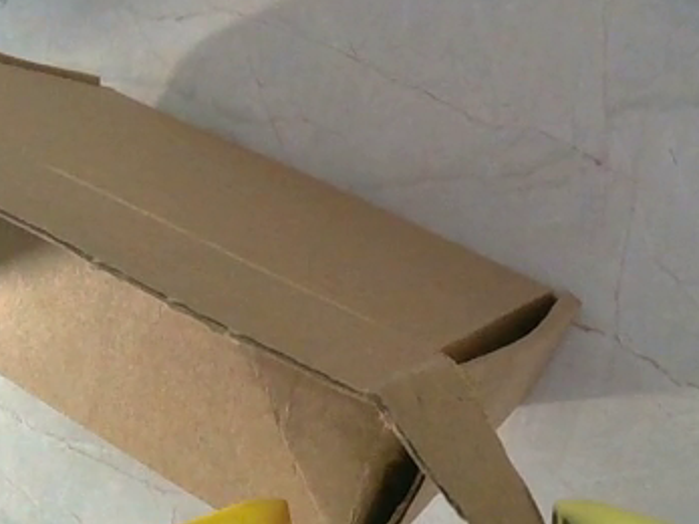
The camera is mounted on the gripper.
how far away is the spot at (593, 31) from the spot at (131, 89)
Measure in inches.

7.2 inches.

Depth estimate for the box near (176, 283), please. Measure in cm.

12.3 centimetres.

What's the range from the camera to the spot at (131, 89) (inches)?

12.8 inches.

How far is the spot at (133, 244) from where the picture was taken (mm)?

133 millimetres.

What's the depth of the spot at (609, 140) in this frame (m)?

0.252 metres.

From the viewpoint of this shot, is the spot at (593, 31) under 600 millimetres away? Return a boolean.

True

